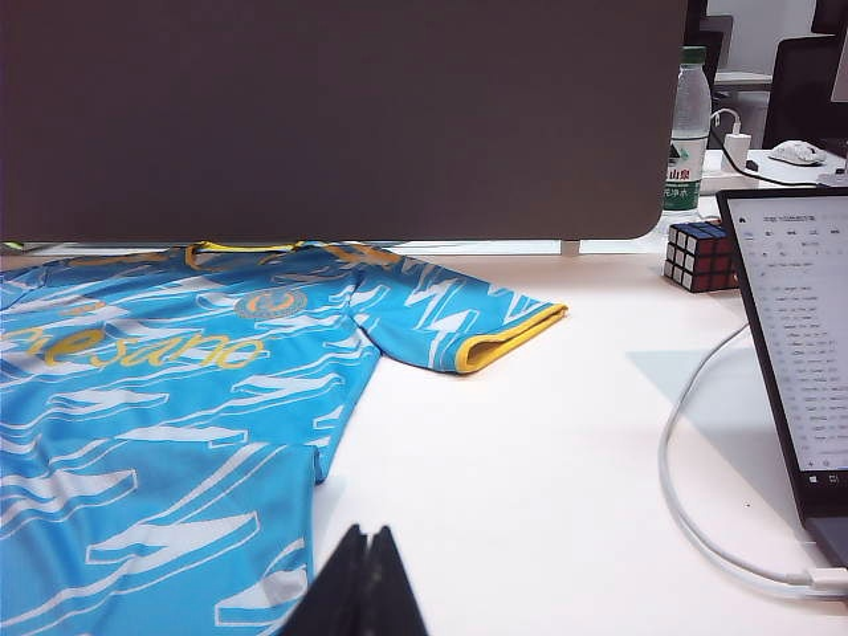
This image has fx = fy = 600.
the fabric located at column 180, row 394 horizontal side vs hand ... left
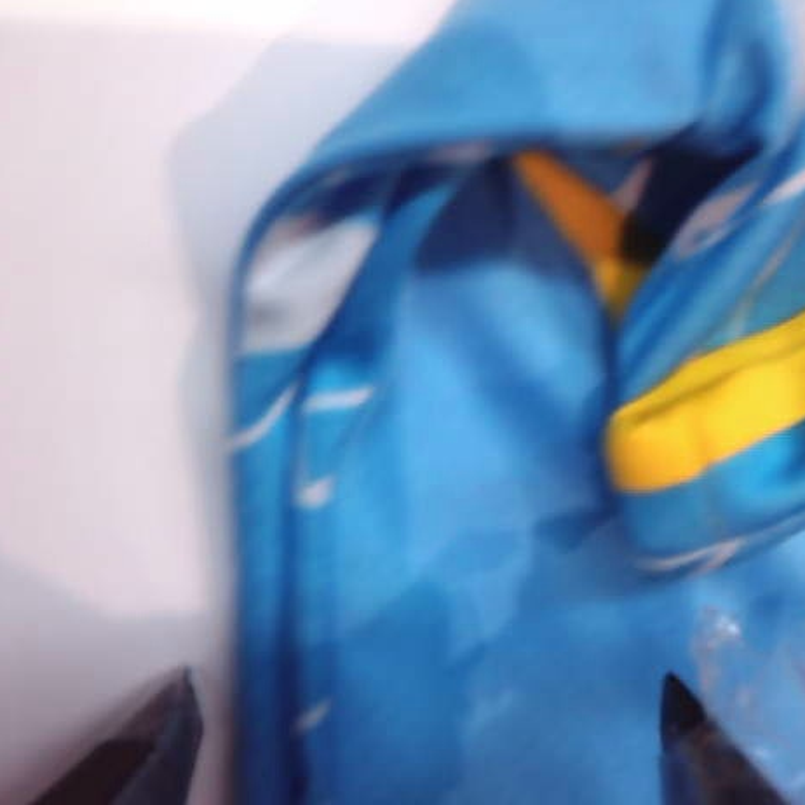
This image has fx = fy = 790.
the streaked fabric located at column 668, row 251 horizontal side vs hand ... right
